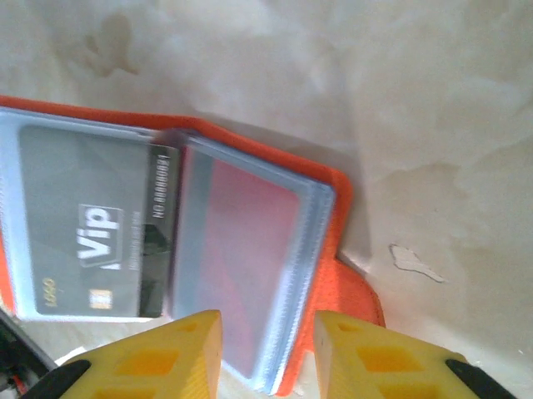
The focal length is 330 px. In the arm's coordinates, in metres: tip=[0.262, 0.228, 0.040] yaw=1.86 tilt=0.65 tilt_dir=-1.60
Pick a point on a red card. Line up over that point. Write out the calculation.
Red card: at (241, 249)
Going straight down, the gripper lands at: (308, 291)
Offset right in the image ≈ -0.025 m
Offset up in the image ≈ 0.012 m
Image right, in the arm's axes = (cos(yaw), sin(yaw)) = (cos(1.86), sin(1.86)) = (-0.285, 0.958)
Image up, in the arm's axes = (-sin(yaw), cos(yaw)) = (-0.958, -0.285)
Move = offset right × image right + offset up × image up = -0.025 × (-0.285, 0.958) + 0.012 × (-0.958, -0.285) = (-0.004, -0.027) m
Target = tip + move = (0.262, 0.228) + (-0.004, -0.027) = (0.258, 0.201) m
Distance to move = √((-0.004)² + (-0.027)²) = 0.027 m
Lined up before the move (within 0.02 m)? 0.027 ≥ 0.02, so no
